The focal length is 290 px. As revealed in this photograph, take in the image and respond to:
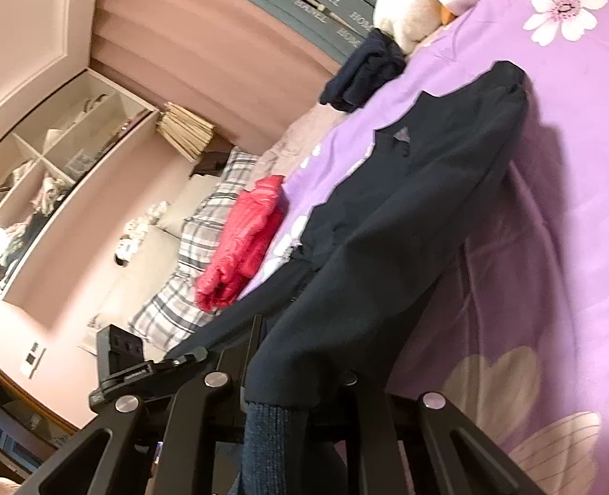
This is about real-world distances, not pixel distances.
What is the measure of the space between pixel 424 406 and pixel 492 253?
8.46 inches

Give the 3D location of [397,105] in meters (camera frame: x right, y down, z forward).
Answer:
(0.247, -0.366, 0.663)

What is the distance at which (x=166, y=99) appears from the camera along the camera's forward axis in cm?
170.7

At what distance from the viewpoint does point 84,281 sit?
54.23 inches

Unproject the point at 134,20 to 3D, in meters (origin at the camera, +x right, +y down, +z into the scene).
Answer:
(-1.042, -1.465, 1.171)

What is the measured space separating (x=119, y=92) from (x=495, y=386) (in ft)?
7.877

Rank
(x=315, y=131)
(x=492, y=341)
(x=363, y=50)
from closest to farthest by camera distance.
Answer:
(x=492, y=341) → (x=363, y=50) → (x=315, y=131)

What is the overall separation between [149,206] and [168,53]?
104.4 cm

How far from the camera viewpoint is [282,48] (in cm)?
127.7

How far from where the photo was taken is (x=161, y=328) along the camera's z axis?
1.069 metres

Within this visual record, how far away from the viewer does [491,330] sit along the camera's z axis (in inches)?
7.57

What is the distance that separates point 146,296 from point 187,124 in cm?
115.0

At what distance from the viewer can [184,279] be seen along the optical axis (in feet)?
3.960

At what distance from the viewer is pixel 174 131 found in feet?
5.753

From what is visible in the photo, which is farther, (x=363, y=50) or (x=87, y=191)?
(x=87, y=191)

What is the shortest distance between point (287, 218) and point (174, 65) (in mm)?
1401

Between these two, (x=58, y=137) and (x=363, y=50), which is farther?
(x=58, y=137)

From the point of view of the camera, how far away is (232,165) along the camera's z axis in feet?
5.250

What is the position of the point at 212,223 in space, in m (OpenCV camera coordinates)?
(-0.442, -0.118, 1.348)

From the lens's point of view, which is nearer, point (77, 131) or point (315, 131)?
point (315, 131)

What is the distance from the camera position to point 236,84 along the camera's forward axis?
153.2 cm

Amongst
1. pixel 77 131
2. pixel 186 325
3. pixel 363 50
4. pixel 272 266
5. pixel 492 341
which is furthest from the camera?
pixel 77 131

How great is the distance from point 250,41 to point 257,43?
43 mm
